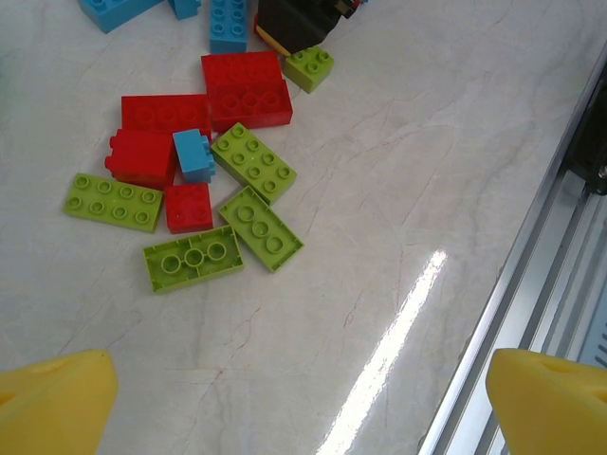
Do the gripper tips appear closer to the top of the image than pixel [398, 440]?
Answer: yes
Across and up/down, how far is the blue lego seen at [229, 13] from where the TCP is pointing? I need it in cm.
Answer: 6.0 centimeters left, then 10.0 centimeters up
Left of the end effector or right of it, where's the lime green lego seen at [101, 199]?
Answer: left
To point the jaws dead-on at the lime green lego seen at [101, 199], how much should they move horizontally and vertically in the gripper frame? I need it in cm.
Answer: 14.3 centimeters left, then 2.6 centimeters down
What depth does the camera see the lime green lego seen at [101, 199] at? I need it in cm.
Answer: 26.8 centimeters
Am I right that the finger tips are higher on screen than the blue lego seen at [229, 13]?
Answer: no
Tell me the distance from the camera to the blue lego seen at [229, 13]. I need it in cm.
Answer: 32.0 centimeters
